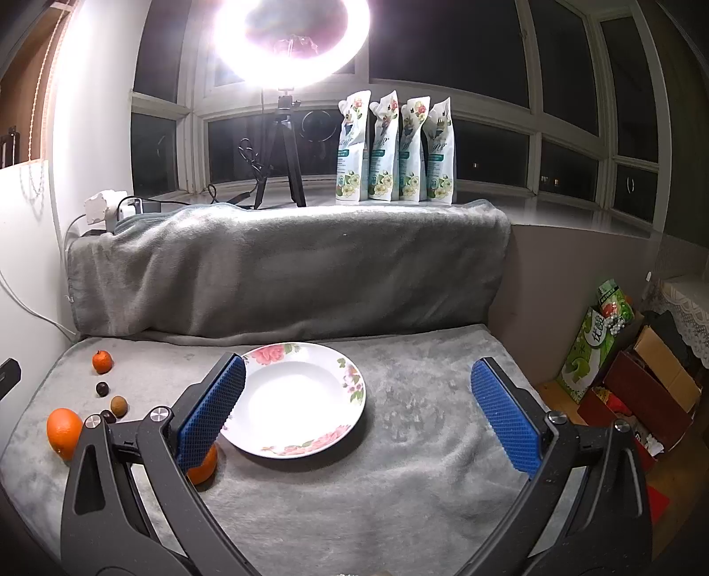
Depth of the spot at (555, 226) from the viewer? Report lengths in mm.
406 millimetres
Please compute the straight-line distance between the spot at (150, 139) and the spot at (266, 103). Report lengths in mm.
477 millimetres
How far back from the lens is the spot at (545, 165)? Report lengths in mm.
1108 millimetres
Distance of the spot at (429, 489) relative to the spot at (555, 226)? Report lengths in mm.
475 millimetres
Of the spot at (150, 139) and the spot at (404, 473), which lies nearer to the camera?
the spot at (404, 473)
